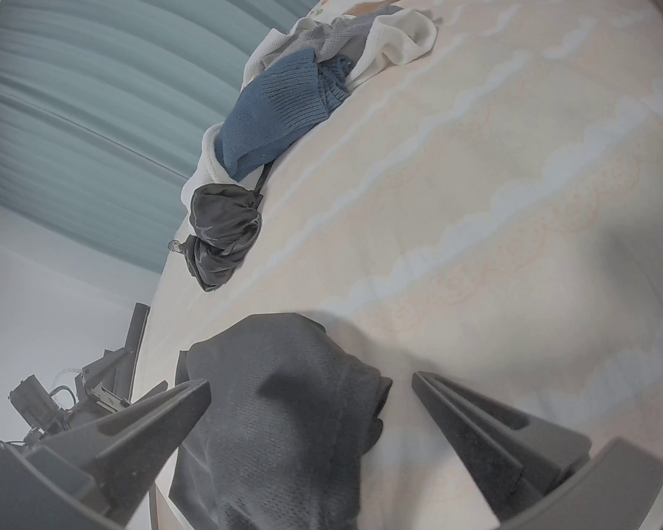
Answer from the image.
What is the distance between the surface at (222, 83) and the surface at (382, 141), measured point to point, in centimetres? Reply in plain English.
Straight-line distance, the surface at (222, 83) to the surface at (382, 141): 146.5 centimeters.
what depth is the surface at (209, 103) at
Use centimetres. Use a full sentence.
From the lens, the surface at (209, 103) is about 107.2 centimeters away.
Is the camera closer to the surface at (158, 347) than to the surface at (482, 294)? True or false?
False.
Camera-to-surface at (382, 141) range, in centimetres? Use a full sentence.
The estimated depth of the surface at (382, 141) from the camera is 15.6 centimeters.
I'm trying to figure out if the surface at (222, 83) or the surface at (126, 386) is closer to the camera. Which? Use a full sentence.
Of the surface at (222, 83) and the surface at (126, 386), nearest the camera position is the surface at (222, 83).
Quick sanity check: the surface at (490, 186) more than 20 centimeters out from the camera? True or false?
False.
From the surface at (158, 347), how far is the surface at (209, 103), in centimetres? Use a full sentence.
Measured in 3D, the distance from the surface at (158, 347) to the surface at (209, 103) is 140.7 centimeters.
